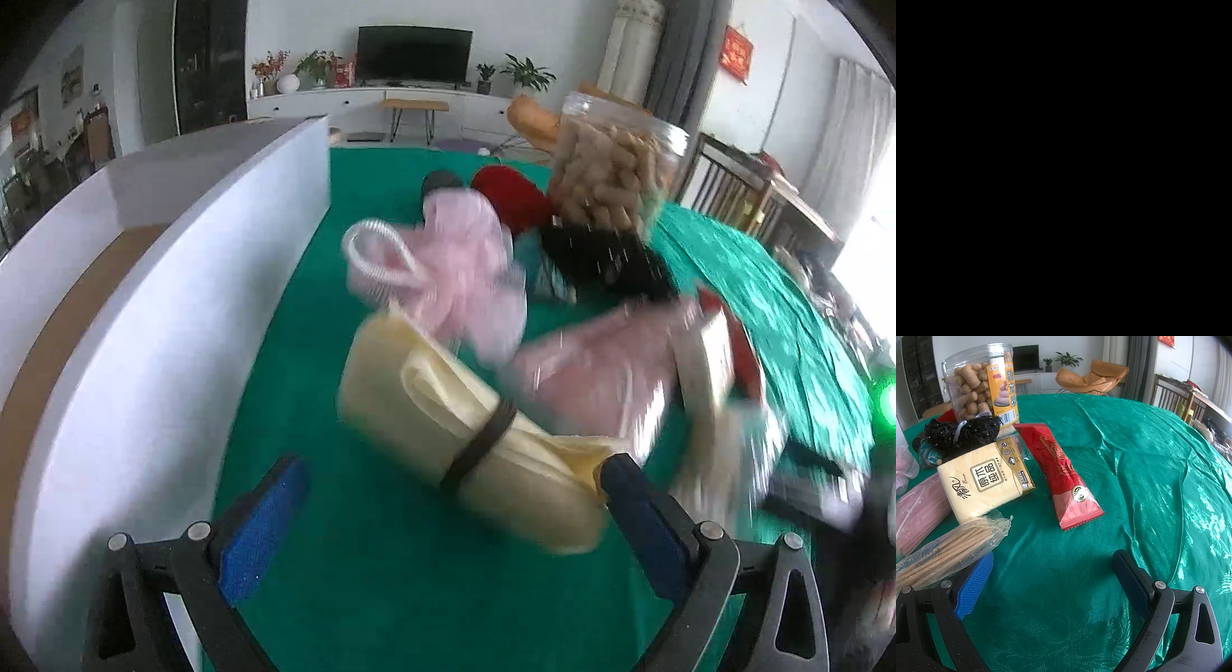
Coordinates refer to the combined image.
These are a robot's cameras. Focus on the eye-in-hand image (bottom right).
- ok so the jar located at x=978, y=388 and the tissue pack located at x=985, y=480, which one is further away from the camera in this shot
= jar
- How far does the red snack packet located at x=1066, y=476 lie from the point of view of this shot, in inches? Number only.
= 4.9
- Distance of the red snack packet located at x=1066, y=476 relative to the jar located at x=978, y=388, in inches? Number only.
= 6.5
